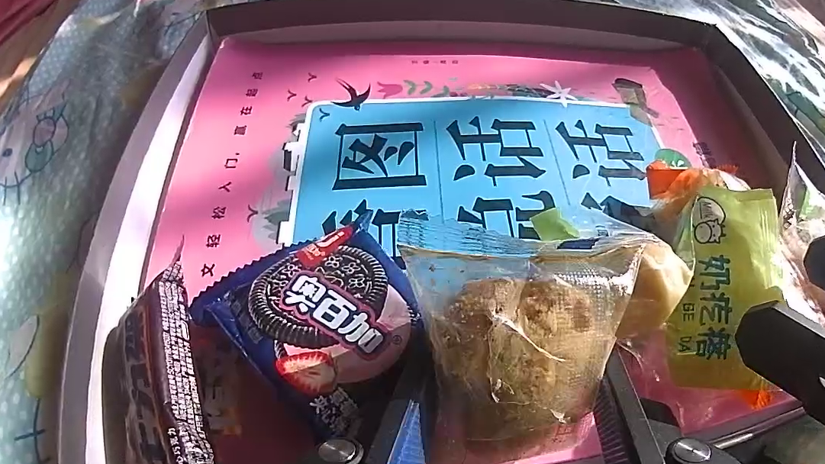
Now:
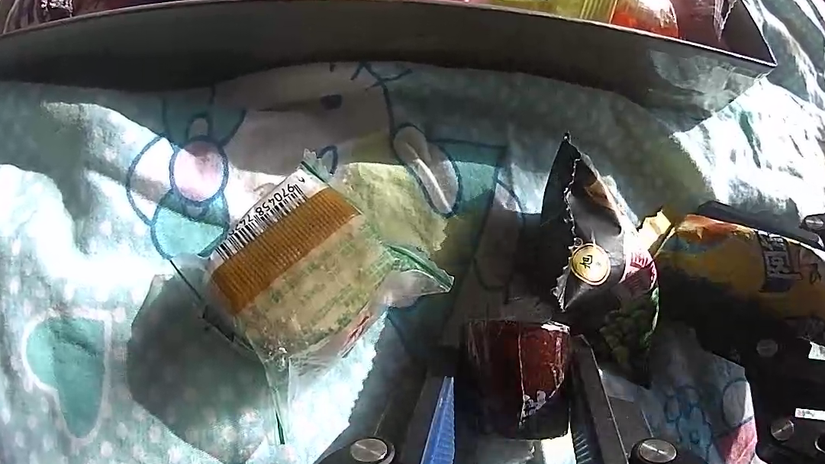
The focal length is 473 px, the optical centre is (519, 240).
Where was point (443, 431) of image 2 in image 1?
out of view
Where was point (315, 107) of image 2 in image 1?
out of view
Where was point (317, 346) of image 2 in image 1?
out of view
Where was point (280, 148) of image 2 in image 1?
out of view
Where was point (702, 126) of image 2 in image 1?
out of view
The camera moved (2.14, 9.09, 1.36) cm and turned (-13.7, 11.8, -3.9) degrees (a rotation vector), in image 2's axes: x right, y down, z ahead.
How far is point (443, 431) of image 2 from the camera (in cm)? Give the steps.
Match in image 1: out of view, so can't triangulate
Depth by eye ≈ 9.0 cm
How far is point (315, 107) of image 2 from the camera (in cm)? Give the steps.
Match in image 1: out of view, so can't triangulate
Depth by eye ≈ 12.0 cm
